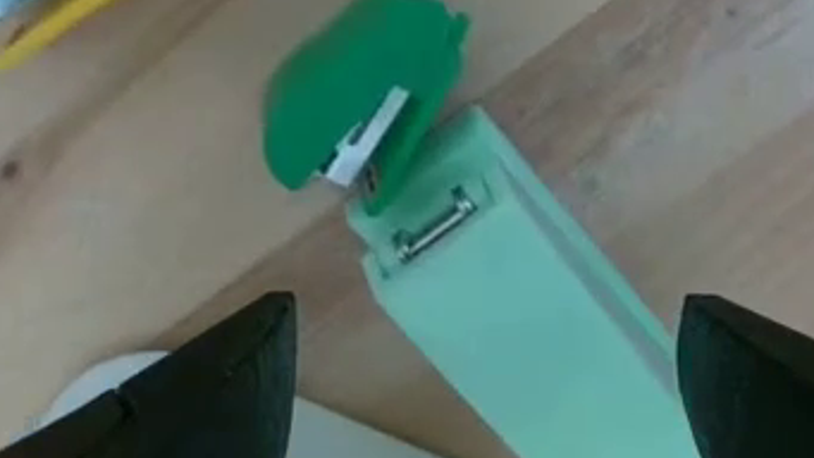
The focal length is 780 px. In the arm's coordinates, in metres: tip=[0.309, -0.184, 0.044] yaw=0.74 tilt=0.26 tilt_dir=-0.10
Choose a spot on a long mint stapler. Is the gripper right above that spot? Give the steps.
Long mint stapler: pixel (562, 351)
Spot straight below the gripper: (461, 259)
Offset right in the picture ≈ 0.016 m
Offset up in the picture ≈ -0.016 m
Picture right, in the arm's axes = (cos(yaw), sin(yaw)) = (cos(0.74), sin(0.74)) = (0.738, 0.674)
Picture up, in the arm's axes = (-sin(yaw), cos(yaw)) = (-0.674, 0.738)
Move = offset right × picture right + offset up × picture up = 0.016 × (0.738, 0.674) + (-0.016) × (-0.674, 0.738) = (0.023, -0.001) m
Goal = tip + move = (0.309, -0.184) + (0.023, -0.001) = (0.332, -0.185) m
Length of the move = √(0.023² + (-0.001)²) = 0.023 m
Lined up (within 0.02 m)? 0.023 ≥ 0.02, so no
